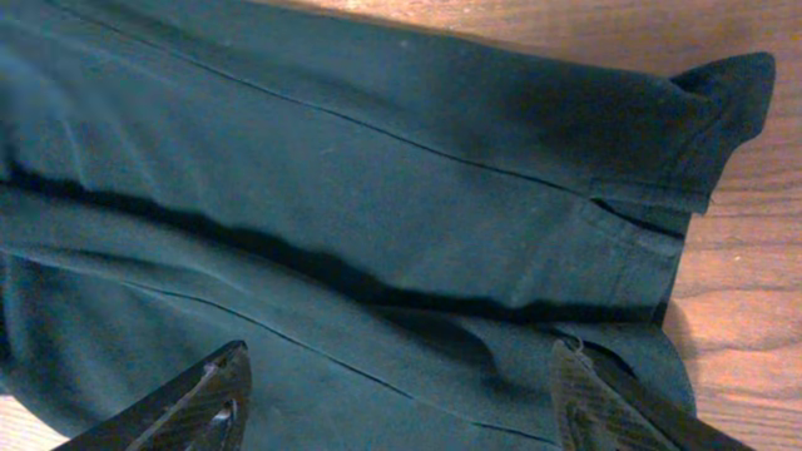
Query: find the forward offset of the black garment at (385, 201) from the fingertips along the gripper's axis
Result: 118 mm.
Query: lateral delta fingertips to the black garment
Result: Left 7 mm.
